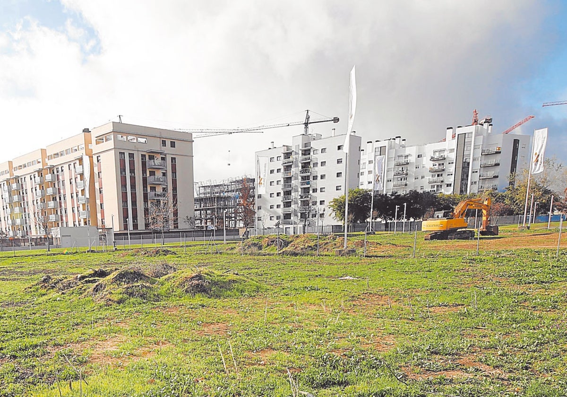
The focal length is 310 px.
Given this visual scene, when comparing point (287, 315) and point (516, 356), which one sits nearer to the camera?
point (516, 356)

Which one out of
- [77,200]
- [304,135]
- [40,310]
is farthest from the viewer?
[304,135]

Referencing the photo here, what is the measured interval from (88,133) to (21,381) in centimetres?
6302

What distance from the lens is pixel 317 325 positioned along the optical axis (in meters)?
8.74

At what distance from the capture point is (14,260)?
91.8ft

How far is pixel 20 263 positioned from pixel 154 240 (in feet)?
60.6

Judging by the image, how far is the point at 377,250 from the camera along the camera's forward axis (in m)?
25.3

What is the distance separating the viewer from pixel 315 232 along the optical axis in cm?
5041

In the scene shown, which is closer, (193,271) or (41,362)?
(41,362)

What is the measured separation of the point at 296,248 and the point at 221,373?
68.1 ft

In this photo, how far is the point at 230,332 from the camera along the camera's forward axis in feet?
27.2

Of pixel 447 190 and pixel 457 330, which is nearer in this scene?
pixel 457 330

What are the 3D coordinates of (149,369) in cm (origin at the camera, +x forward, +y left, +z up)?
(614, 268, -342)

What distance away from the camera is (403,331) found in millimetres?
8211

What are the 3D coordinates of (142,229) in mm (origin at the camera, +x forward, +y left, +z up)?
(54594, 25015, -5489)

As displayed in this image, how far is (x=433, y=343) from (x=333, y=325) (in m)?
2.57

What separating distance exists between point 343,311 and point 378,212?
49.1m

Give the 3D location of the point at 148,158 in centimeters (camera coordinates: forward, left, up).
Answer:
(5641, 2481, 732)

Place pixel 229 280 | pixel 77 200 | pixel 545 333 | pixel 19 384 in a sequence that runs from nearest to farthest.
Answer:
pixel 19 384 < pixel 545 333 < pixel 229 280 < pixel 77 200

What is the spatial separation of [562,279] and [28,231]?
9642cm

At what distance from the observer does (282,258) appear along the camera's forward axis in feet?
79.0

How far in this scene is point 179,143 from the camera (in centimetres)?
5994

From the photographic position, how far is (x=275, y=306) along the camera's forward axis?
10961 millimetres
